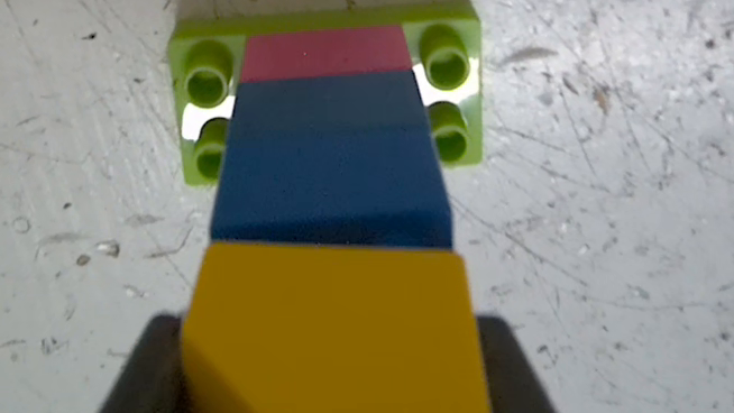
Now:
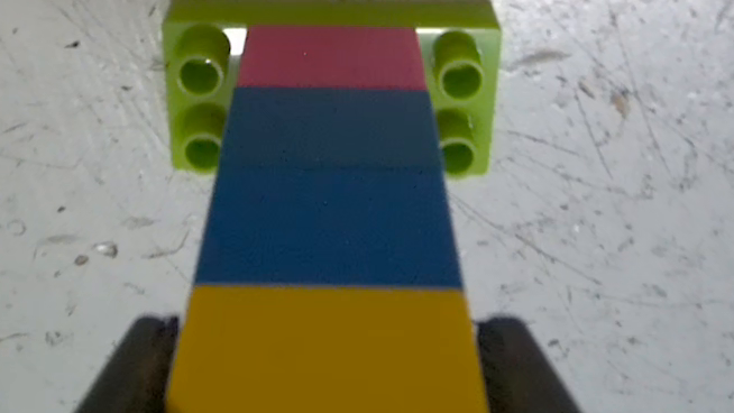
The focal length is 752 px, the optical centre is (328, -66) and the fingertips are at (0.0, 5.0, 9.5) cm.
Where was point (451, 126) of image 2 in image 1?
[444, 116]
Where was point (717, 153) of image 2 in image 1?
[692, 150]
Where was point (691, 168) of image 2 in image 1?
[669, 166]
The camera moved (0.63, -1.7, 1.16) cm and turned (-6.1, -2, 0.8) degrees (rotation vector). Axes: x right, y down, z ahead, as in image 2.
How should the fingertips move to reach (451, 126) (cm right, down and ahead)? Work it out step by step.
In image 1: (444, 116)
Lens distortion: small
With the camera's turn undone = (444, 116) rotated by (6.1, 2, -0.8) degrees = (470, 32)
Disparity in y = 32 - 126 = -94 px
Pixels from centre = 32 - (-66) = 98 px
Depth = (focal length · move down - pixels from centre · move ahead) / disparity = (752 · (-1.7) - 98 · 1.16) / (-94) = (-1278.4 - 113.68) / (-94) = -1392.08 / (-94) = 14.8 cm
Right of the camera ≈ 2.4 cm
Down from the camera ≈ 3.5 cm
Offset = (right, down, depth) - fingertips = (2.4, 3.5, 14.8) - (0.0, 5.0, 9.5) = (2.4, -1.5, 5.3) cm
Would the fingertips close on that exact spot? no
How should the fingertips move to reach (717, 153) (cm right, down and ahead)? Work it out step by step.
In image 1: (692, 150)
Lens distortion: small
With the camera's turn undone = (692, 150) rotated by (6.1, 2, -0.8) degrees = (718, 63)
Disparity in y = 63 - 153 = -90 px
Pixels from centre = 63 - (-66) = 129 px
Depth = (focal length · move down - pixels from centre · move ahead) / disparity = (752 · (-1.7) - 129 · 1.16) / (-90) = (-1278.4 - 149.64) / (-90) = -1428.04 / (-90) = 15.9 cm
Right of the camera ≈ 8.2 cm
Down from the camera ≈ 4.3 cm
Offset = (right, down, depth) - fingertips = (8.2, 4.3, 15.9) - (0.0, 5.0, 9.5) = (8.2, -0.7, 6.4) cm
Would the fingertips close on that exact spot? no
